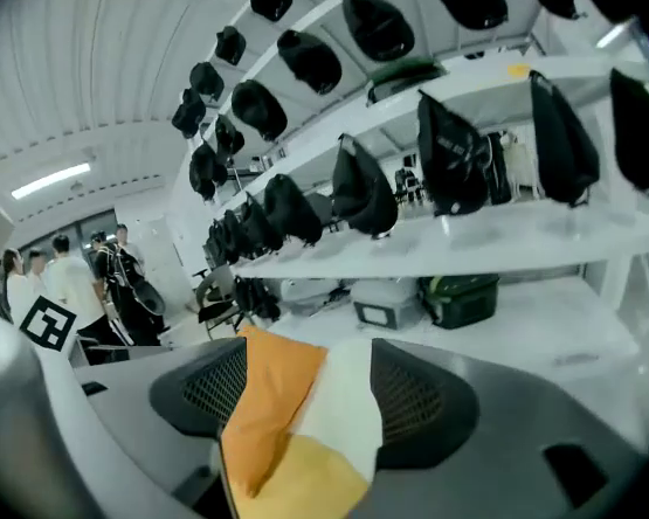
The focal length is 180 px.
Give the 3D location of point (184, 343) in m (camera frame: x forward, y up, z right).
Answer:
(1.520, -0.962, -1.542)

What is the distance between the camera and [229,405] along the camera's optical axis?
0.07 m

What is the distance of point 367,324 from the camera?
34.94 inches

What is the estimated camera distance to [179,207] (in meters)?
2.99

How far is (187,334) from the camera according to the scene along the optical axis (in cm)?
167.7

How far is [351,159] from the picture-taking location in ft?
1.22

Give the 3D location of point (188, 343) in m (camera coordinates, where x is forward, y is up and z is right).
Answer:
(1.510, -0.941, -1.459)

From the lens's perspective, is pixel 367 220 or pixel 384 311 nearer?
pixel 367 220

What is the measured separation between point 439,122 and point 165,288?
12.877 ft

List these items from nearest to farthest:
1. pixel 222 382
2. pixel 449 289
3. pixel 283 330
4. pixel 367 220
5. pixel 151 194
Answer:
1. pixel 222 382
2. pixel 367 220
3. pixel 449 289
4. pixel 283 330
5. pixel 151 194

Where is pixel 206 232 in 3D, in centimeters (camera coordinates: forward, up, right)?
(342.6, 61.2, -264.3)

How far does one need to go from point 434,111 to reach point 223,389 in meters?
0.46

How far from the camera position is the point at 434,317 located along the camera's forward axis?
2.411 ft

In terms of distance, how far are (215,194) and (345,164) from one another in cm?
86.8

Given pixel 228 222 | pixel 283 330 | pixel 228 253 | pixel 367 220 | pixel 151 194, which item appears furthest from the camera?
pixel 151 194

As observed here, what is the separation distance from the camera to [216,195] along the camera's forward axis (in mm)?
897

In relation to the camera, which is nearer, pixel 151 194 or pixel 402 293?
pixel 402 293

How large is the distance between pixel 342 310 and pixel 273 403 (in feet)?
2.45

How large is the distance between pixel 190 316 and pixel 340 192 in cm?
297.5

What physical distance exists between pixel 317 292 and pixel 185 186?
4186mm

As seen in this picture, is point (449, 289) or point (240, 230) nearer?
point (449, 289)

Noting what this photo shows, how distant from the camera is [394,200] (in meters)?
0.37

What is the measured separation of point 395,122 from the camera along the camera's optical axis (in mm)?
330
